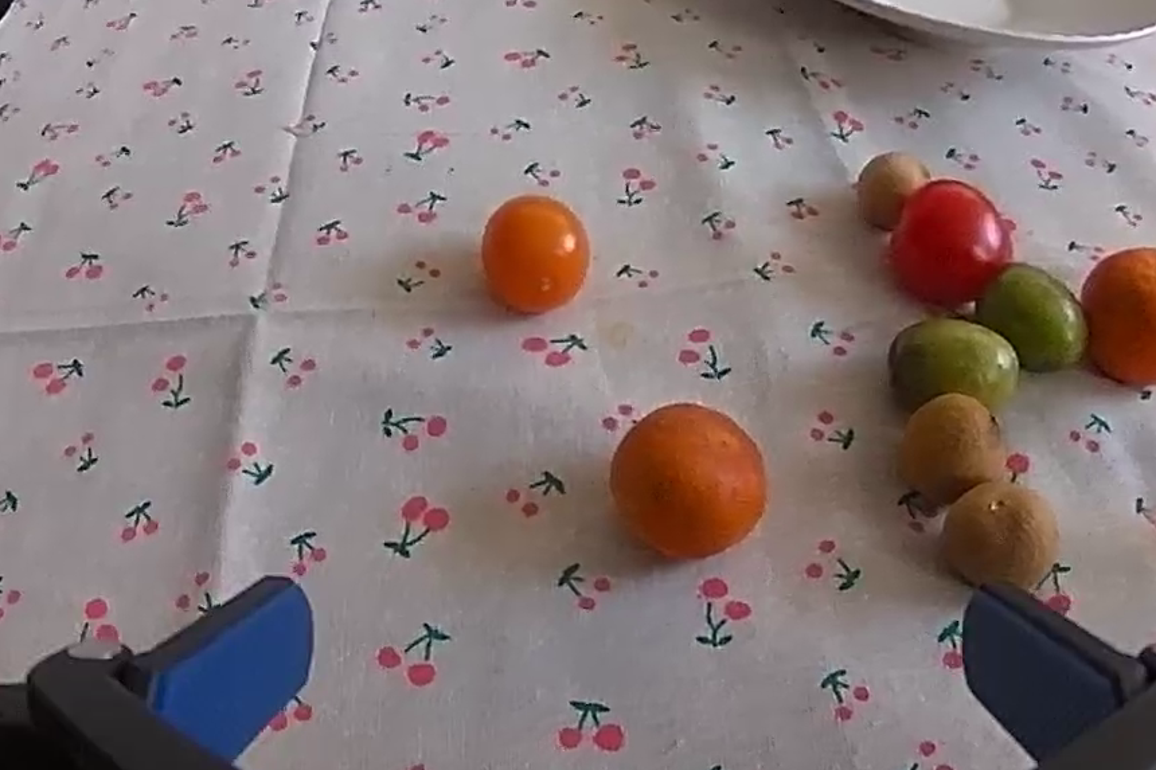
For my lab report, what is the width of the red tomato at 953,241? -> About 3 cm
Depth to the cherry-print cloth, please. -> About 28 cm
Ignore everything else; how wide is the orange cherry tomato at 534,253? -> About 3 cm
Could you estimate how far the red tomato at 953,241 is from the camera? -> About 28 cm
